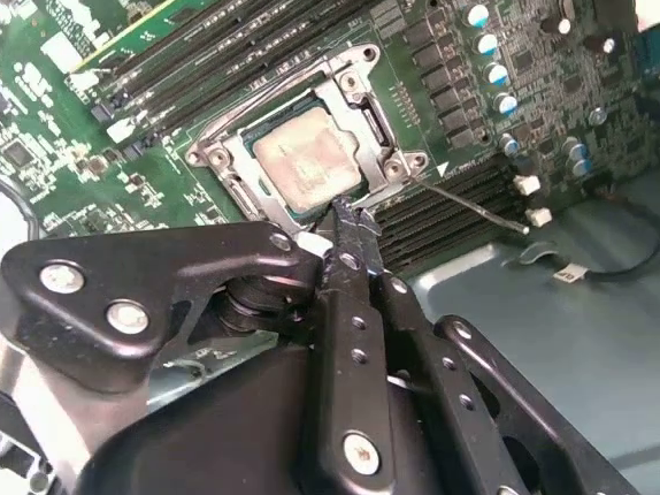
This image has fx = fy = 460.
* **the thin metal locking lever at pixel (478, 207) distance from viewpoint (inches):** 9.3
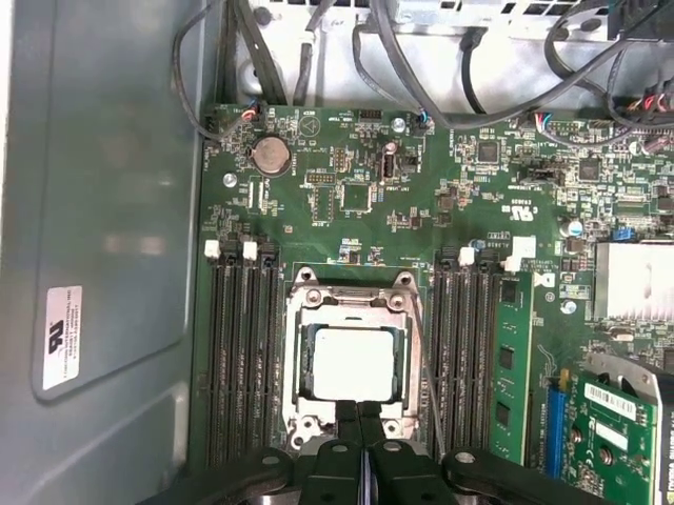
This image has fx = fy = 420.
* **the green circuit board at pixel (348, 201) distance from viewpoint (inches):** 9.3
